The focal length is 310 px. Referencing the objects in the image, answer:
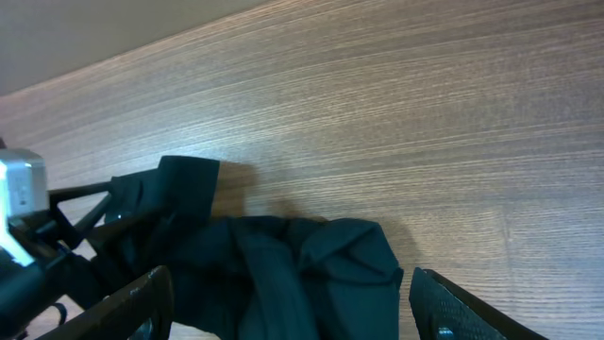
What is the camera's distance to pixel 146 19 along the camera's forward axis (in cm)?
38.9

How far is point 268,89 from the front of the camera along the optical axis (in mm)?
370

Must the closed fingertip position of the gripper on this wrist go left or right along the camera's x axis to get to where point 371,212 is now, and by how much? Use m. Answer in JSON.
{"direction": "right", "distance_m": 0.074}

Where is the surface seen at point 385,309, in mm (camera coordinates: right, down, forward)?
(74, 120, 260)

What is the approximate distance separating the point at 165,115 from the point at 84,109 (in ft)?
0.52

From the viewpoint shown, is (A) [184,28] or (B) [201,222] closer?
(B) [201,222]

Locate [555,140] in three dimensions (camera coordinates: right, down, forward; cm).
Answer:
(23.1, -2.6, 27.3)

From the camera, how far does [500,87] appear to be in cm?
29.2

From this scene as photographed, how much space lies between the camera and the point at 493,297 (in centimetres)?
27.1

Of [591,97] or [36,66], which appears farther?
[36,66]

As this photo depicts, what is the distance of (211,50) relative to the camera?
15.91 inches

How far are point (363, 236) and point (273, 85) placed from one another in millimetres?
207

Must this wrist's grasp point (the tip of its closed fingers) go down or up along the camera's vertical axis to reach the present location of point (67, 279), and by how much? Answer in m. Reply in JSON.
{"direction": "down", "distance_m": 0.044}

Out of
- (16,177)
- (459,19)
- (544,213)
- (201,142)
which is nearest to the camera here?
(16,177)

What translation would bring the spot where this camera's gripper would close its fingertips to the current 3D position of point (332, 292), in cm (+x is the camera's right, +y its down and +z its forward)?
(2.9, 6.9, 16.3)

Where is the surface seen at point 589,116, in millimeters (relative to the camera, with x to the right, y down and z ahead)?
(256, -46, 267)

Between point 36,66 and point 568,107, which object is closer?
point 568,107

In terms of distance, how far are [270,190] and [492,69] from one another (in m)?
0.26

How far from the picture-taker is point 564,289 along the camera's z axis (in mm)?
256

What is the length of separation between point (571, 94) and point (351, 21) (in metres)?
0.23

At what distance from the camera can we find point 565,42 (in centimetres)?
28.0

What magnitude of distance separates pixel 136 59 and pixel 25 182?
30.0 cm

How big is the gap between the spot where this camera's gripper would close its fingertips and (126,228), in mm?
204

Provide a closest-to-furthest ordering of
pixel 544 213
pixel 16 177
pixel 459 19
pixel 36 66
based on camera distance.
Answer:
1. pixel 16 177
2. pixel 544 213
3. pixel 459 19
4. pixel 36 66

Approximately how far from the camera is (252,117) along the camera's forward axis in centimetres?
37.2

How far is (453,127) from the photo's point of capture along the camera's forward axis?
0.30m

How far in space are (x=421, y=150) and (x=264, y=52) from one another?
22.0 centimetres
